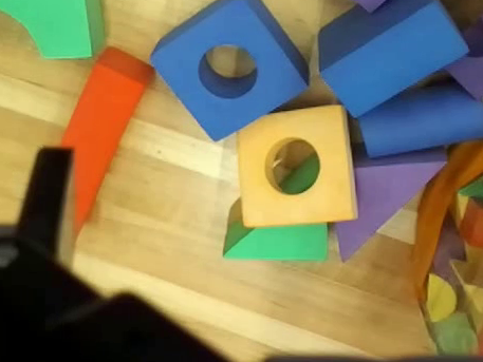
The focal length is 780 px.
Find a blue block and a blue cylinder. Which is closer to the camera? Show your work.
Blue block: pixel (391, 36), depth ≈ 43.6 cm
Blue cylinder: pixel (422, 120), depth ≈ 48.8 cm
Comparison: 43.6 < 48.8
Closer: blue block
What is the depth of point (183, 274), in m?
0.615
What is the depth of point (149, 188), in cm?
59.0
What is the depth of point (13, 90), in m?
0.578
